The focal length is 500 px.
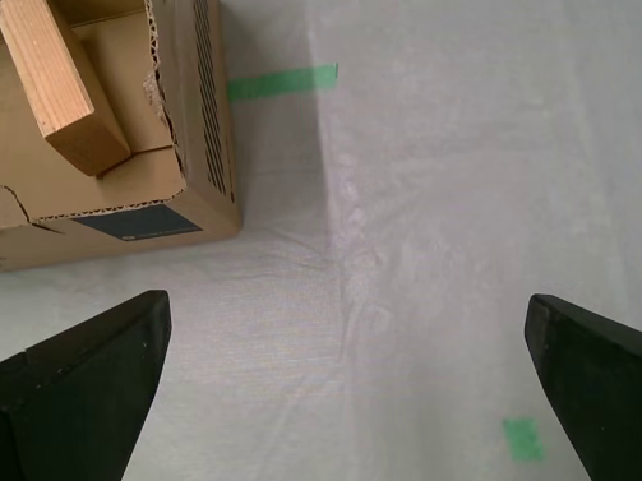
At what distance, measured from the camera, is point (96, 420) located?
0.076 meters

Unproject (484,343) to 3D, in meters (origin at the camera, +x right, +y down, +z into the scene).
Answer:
(0.104, 0.066, 0.322)

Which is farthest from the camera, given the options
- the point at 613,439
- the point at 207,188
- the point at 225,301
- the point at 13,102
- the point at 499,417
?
the point at 13,102

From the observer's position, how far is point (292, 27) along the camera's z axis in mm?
382

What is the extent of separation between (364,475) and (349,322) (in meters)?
0.094

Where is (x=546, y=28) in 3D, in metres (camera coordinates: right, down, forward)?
(0.168, -0.158, 0.365)

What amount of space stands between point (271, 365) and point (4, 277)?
213 millimetres

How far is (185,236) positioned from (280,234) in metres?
0.065

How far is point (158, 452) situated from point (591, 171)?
0.349m

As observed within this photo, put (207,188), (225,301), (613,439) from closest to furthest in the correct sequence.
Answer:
(613,439), (207,188), (225,301)

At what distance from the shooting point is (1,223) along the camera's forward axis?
0.251 m

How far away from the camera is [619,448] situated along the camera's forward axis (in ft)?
0.268

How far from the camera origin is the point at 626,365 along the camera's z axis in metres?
0.079

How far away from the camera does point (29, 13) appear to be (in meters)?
0.328

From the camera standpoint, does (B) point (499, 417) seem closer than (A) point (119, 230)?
No

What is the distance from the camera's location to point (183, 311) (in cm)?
34.4

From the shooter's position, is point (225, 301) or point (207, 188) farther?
point (225, 301)

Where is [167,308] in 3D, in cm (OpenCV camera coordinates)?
(-3.4, 1.5, 10.8)

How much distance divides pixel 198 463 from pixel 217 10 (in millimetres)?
331

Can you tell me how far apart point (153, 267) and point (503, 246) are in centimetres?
24.3

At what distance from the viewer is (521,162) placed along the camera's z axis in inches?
13.63

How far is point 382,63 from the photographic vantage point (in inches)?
14.56

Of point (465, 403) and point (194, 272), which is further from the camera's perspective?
point (194, 272)
